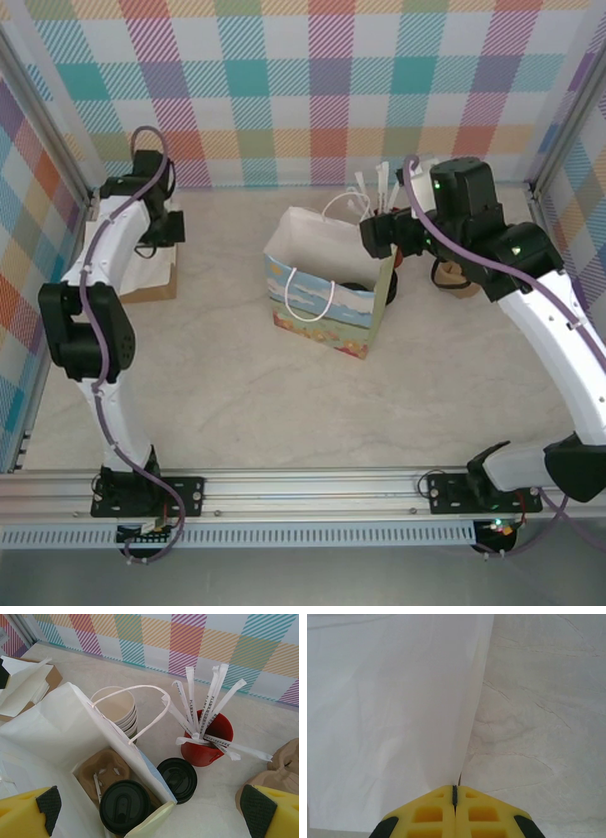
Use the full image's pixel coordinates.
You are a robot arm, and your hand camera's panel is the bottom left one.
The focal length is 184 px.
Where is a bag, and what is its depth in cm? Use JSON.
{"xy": [55, 735], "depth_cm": 29.8}
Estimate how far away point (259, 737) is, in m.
0.48
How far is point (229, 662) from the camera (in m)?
0.51
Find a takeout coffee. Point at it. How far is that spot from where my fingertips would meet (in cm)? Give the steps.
Where the fingertips would meet: pixel (150, 795), depth ≈ 9.3 cm
Takeout coffee: pixel (125, 805), depth ≈ 30.5 cm
Forward = object depth − fingertip depth = 30.5 − 9.3 = 21.2 cm
Right of the fingertips ≈ -3.7 cm
Down from the fingertips ≈ 9.7 cm
Distance = √(forward² + right² + down²) = √(21.2² + (-3.7)² + 9.7²) = 23.6 cm
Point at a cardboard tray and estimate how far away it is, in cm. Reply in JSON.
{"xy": [100, 775], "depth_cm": 45.6}
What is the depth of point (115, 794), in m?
0.32
